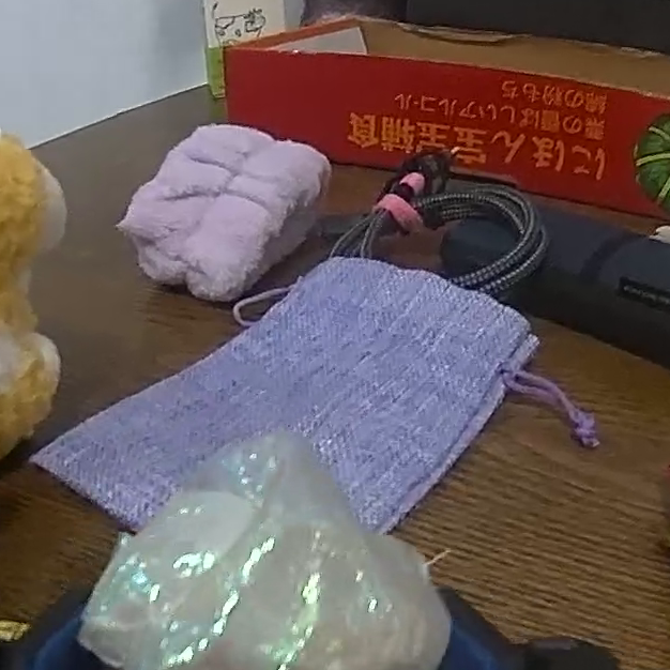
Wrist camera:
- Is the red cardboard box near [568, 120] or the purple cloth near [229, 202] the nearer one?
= purple cloth
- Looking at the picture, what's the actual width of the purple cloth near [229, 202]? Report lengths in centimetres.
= 6.9
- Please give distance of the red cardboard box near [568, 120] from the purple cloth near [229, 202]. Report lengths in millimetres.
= 213
